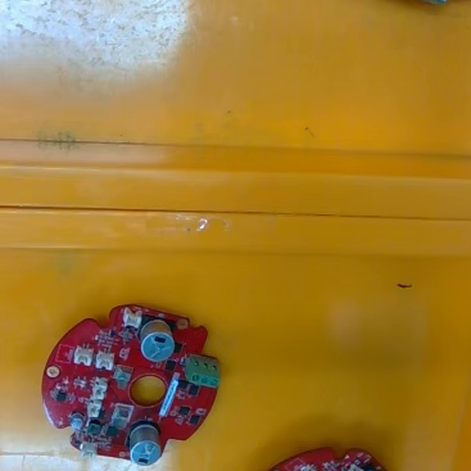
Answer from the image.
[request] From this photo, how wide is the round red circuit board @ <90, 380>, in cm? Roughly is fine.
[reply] ~9 cm
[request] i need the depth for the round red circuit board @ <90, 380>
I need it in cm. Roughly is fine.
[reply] ~26 cm
